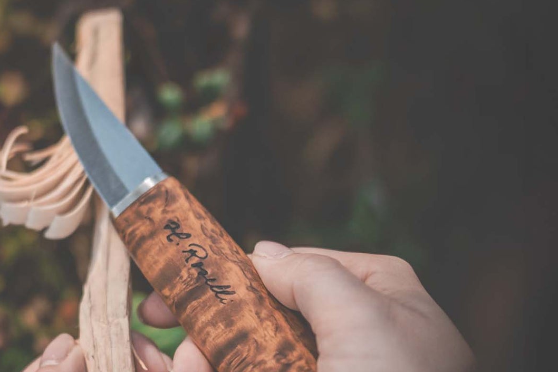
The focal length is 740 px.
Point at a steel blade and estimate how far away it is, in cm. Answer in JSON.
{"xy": [100, 137], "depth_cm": 25.6}
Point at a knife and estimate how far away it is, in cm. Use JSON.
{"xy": [208, 287], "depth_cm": 22.9}
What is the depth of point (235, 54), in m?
0.359
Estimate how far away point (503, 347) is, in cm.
20.6
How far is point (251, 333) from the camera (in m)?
0.225
